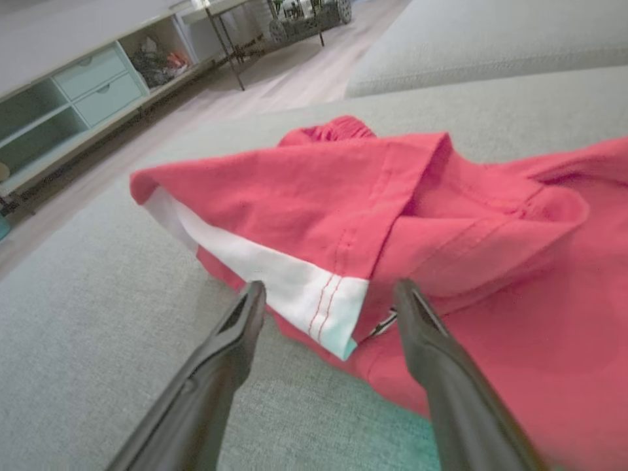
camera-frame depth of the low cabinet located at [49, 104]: 1841 mm
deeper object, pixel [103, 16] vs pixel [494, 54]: pixel [103, 16]
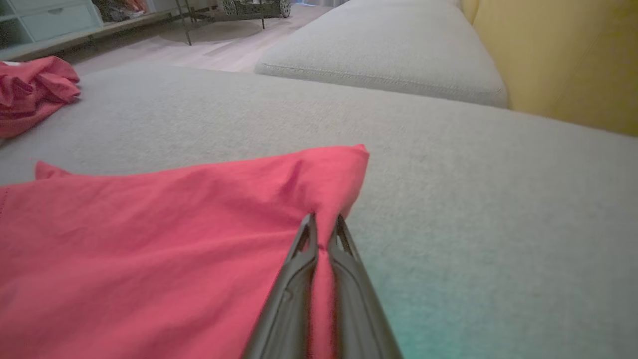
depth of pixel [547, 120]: 289 mm
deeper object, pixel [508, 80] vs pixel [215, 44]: pixel [215, 44]
